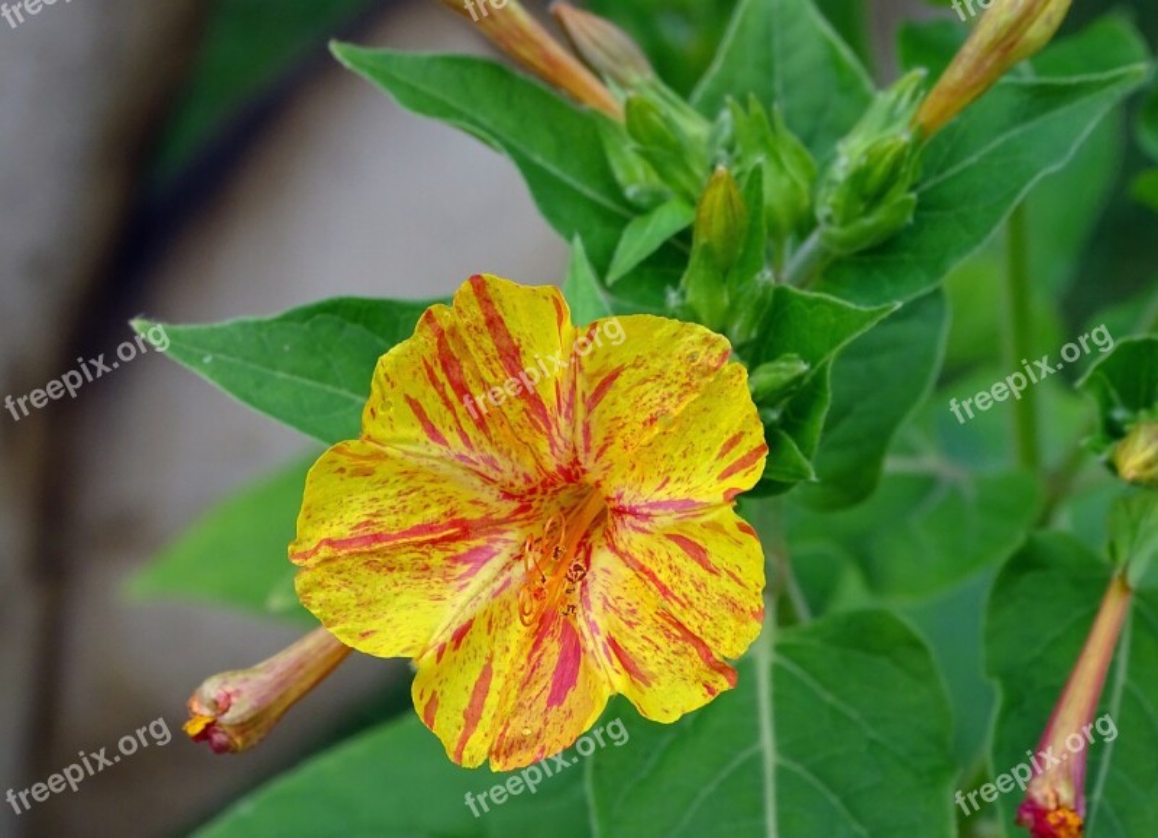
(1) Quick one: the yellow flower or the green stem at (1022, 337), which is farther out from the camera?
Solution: the green stem
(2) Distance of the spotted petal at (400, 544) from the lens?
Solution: about 12.1 centimetres
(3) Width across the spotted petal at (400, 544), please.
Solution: about 1.3 centimetres
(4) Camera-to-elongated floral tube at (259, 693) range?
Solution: about 12.7 centimetres
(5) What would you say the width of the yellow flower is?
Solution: about 2.9 centimetres
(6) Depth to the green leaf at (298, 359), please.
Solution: about 13.5 centimetres
